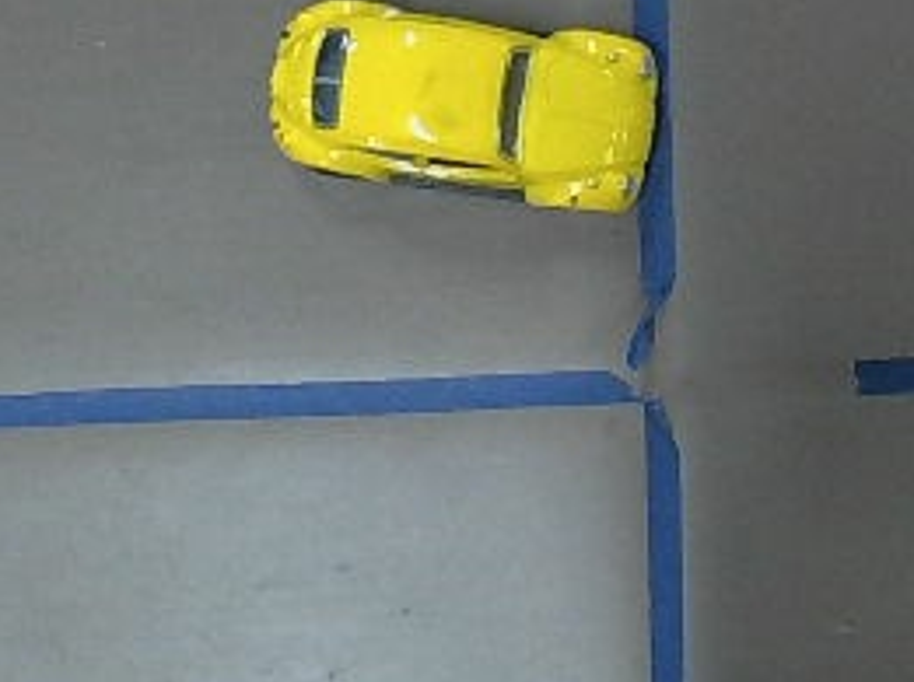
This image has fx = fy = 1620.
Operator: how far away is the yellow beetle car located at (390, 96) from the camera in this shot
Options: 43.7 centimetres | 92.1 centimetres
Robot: 43.7 centimetres
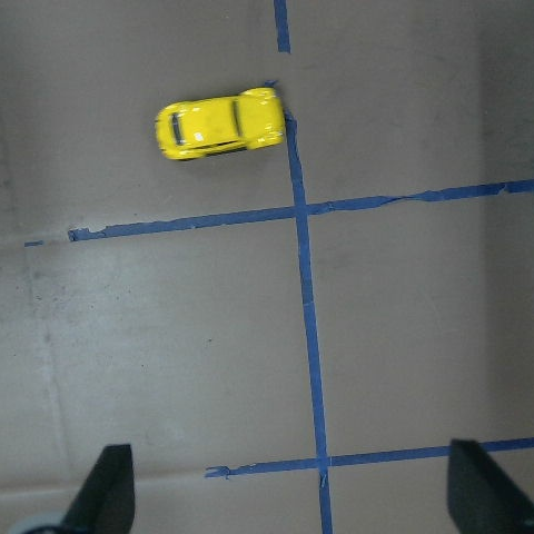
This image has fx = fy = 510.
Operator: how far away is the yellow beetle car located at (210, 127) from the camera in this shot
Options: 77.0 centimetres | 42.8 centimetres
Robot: 42.8 centimetres
